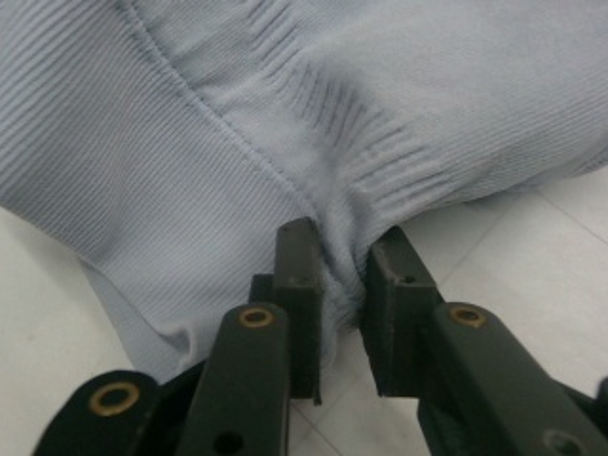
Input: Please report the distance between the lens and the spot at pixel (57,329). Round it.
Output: Around 12 cm
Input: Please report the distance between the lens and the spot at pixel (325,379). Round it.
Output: Around 11 cm
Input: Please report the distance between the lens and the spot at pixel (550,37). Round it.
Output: Around 11 cm
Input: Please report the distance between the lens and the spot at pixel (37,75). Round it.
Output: Around 8 cm
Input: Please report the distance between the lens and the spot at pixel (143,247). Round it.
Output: Around 10 cm
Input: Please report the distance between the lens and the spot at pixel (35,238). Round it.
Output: Around 13 cm
